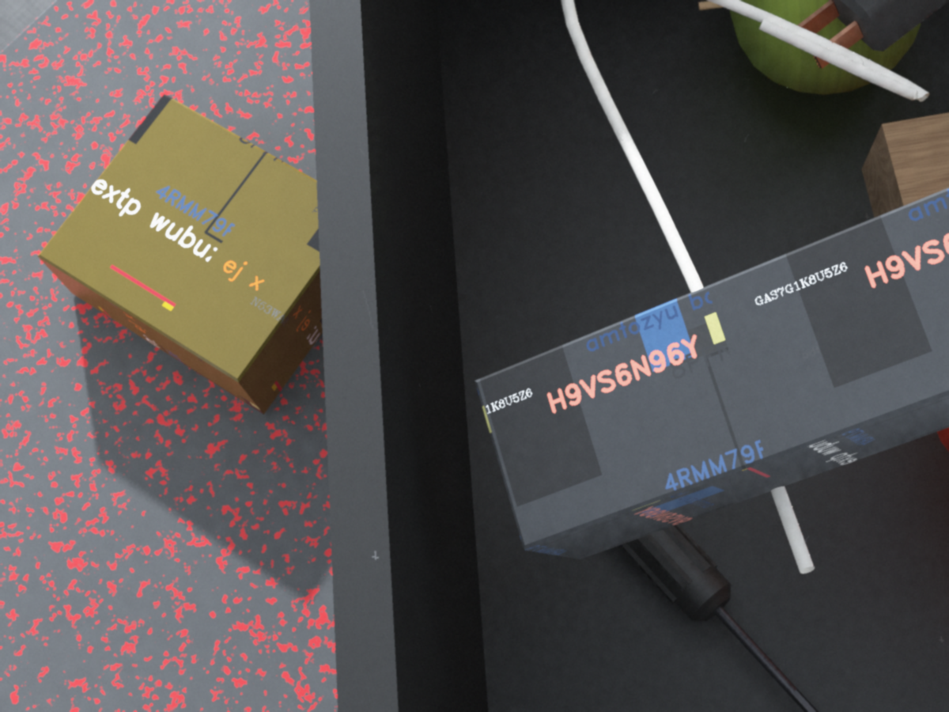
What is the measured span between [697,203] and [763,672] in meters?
0.157

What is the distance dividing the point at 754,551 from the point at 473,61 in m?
0.200

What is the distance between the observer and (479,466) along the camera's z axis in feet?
1.697

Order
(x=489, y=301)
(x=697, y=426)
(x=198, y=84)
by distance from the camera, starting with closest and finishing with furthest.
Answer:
1. (x=697, y=426)
2. (x=489, y=301)
3. (x=198, y=84)

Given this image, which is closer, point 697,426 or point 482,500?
point 697,426

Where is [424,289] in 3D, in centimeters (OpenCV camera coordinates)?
(-1.4, -1.8, 44.8)

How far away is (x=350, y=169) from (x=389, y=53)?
0.071 meters

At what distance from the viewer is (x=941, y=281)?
13.33 inches

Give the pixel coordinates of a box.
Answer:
(201,251)

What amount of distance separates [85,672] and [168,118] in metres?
0.184

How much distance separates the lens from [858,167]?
53.7 cm

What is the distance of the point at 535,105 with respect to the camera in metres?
0.560

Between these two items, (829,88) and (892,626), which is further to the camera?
(829,88)

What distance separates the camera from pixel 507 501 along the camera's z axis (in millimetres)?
512

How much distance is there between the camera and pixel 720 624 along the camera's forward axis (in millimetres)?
490

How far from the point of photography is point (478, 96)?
565 millimetres

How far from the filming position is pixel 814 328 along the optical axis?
0.348m

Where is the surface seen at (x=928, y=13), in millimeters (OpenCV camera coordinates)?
(134, -101, 474)
